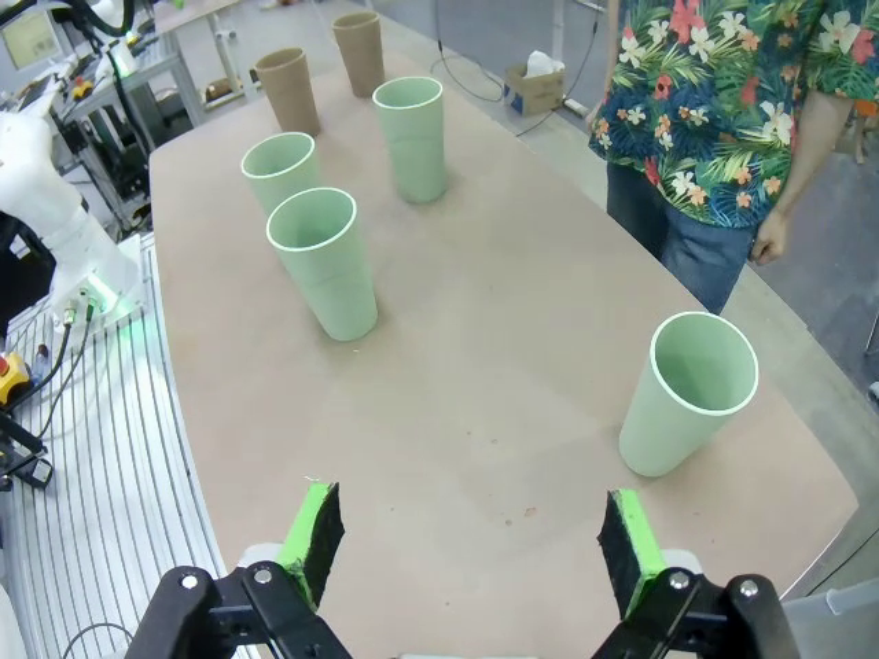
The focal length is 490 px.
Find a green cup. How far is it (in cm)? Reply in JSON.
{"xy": [312, 229], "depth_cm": 48.9}
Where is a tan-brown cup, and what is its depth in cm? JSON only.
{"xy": [282, 72], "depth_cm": 67.3}
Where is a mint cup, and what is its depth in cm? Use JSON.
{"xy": [701, 376], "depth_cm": 37.4}
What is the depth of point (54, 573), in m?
0.55
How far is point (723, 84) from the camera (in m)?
0.53
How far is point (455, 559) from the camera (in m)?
0.41
